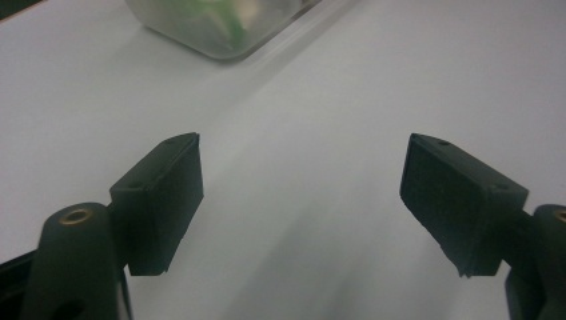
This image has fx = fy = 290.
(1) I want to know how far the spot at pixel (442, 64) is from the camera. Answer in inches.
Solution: About 7.7 inches.
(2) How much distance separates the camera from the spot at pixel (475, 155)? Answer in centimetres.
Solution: It's roughly 15.1 centimetres from the lens.
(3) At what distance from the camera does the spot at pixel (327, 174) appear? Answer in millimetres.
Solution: Close to 152 millimetres.
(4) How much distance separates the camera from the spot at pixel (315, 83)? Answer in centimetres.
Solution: Somewhere near 19.6 centimetres.
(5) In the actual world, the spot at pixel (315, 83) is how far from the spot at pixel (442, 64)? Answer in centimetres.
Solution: Just about 8.8 centimetres.
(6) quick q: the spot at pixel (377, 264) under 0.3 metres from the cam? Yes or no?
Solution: yes
